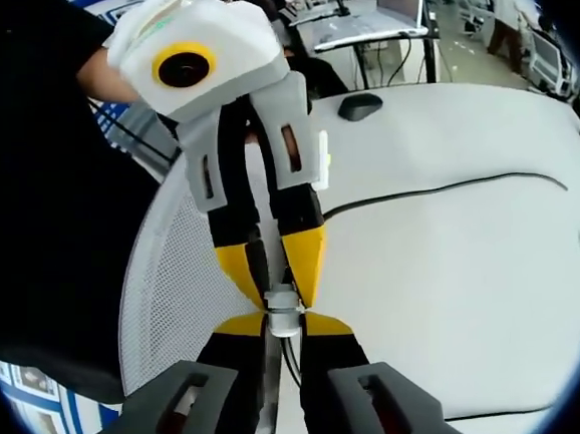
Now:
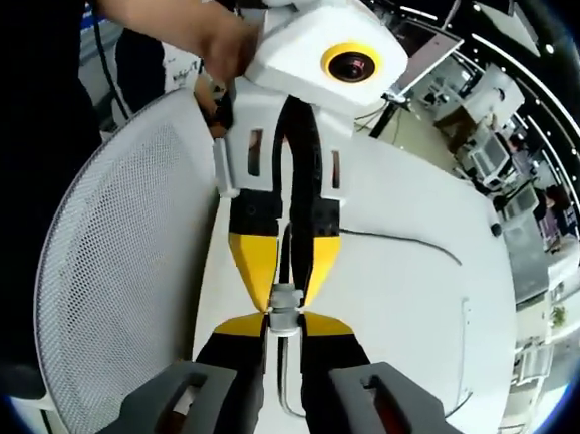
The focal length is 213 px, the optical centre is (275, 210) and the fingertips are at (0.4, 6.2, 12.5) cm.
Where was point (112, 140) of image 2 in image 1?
[166, 180]
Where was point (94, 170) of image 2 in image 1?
[157, 209]
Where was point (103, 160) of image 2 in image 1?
[163, 198]
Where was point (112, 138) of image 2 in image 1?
[165, 179]
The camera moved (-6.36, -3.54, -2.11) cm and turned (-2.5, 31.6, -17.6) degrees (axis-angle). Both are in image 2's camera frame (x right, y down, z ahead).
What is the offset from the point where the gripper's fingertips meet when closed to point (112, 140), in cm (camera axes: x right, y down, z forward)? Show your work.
Match in image 1: (166, 180)
Lens distortion: too large to triangulate
Estimated depth: about 16.3 cm
Right of the camera: about -16.8 cm
Down from the camera: about -7.2 cm
Offset = (right, down, depth) - fingertips = (-16.8, -7.2, 16.3) - (0.4, 6.2, 12.5) = (-17.2, -13.4, 3.8) cm
Would the fingertips close on that exact spot? no
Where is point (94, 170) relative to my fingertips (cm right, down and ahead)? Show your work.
Match in image 1: (157, 209)
Lens distortion: too large to triangulate
Estimated depth: about 14.7 cm
Right of the camera: about -17.4 cm
Down from the camera: about -3.8 cm
Offset = (right, down, depth) - fingertips = (-17.4, -3.8, 14.7) - (0.4, 6.2, 12.5) = (-17.8, -10.0, 2.2) cm
Would the fingertips close on that exact spot? no
